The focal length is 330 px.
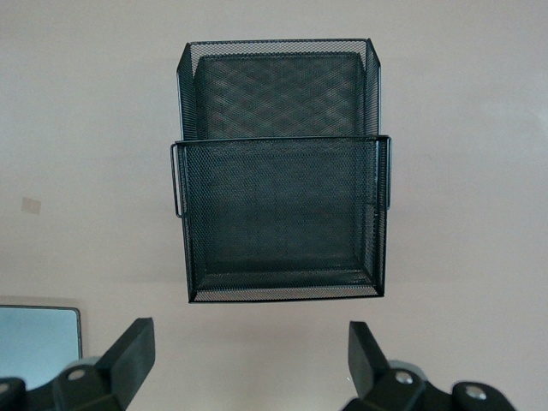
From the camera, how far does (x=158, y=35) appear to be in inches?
19.77

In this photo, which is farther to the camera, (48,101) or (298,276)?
(48,101)

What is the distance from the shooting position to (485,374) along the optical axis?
60.0 centimetres

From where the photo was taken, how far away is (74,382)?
0.334ft

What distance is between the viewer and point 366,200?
1.550 ft

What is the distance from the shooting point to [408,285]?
57.1cm

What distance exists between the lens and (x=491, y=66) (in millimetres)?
515

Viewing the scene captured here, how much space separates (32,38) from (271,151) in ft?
1.319

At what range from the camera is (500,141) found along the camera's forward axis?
53.4cm

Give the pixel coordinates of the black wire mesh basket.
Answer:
[283, 170]

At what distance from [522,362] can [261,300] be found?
53.0 cm

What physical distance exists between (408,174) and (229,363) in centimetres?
45.2

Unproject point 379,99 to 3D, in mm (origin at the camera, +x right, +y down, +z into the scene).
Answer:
(125, -130, 400)

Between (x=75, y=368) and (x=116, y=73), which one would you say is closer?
(x=75, y=368)

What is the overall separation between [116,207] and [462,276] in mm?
600

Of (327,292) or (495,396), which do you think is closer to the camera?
(495,396)

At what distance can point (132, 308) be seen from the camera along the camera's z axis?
572mm

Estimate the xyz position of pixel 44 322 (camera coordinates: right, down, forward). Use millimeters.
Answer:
(-403, 201, 570)
